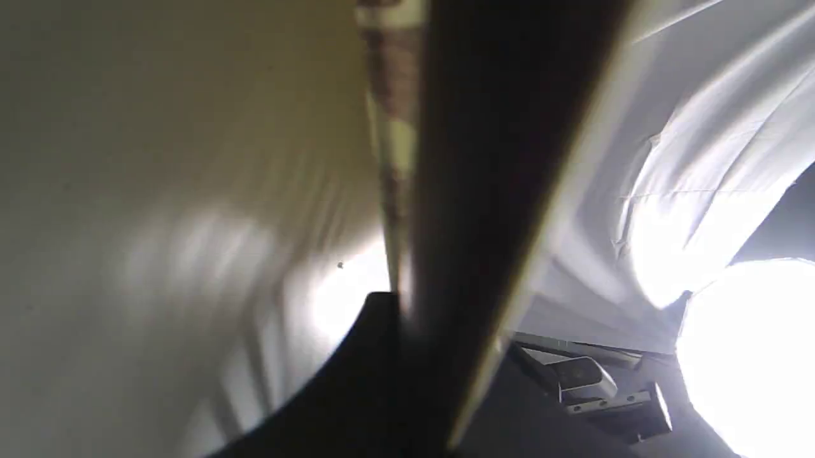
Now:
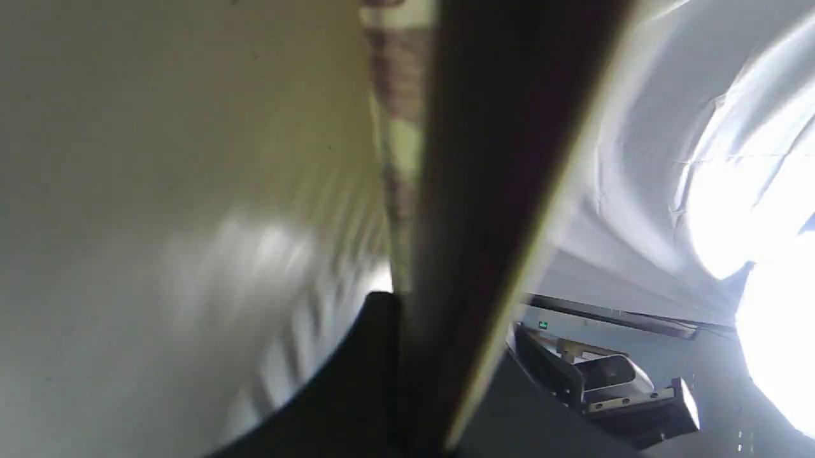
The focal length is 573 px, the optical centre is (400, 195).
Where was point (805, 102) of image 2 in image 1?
[733, 141]
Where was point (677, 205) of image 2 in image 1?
[619, 237]
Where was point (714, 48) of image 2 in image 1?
[649, 90]
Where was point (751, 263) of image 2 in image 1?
[688, 293]
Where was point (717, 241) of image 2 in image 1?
[657, 272]
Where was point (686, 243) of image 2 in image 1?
[629, 274]
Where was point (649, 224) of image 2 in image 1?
[594, 256]
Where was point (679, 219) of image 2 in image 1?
[621, 250]
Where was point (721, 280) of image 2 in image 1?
[661, 309]
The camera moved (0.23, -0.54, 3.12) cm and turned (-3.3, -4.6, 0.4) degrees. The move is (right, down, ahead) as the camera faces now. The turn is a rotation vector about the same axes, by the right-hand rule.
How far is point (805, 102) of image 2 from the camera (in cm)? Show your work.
Same point in image 1: (733, 141)
Lens distortion: small
Without the rotation = (733, 141) rotated by (3.3, 4.6, -0.4) degrees = (800, 101)
Disparity in x = 800 - 805 = -5 px, too small to triangulate
Estimated depth ≈ 156.0 cm
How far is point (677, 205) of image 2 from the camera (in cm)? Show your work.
Same point in image 1: (619, 237)
Lens distortion: small
Without the rotation = (619, 237) rotated by (3.3, 4.6, -0.4) degrees = (673, 203)
Disparity in x = 673 - 677 = -4 px, too small to triangulate
Estimated depth ≈ 213.0 cm
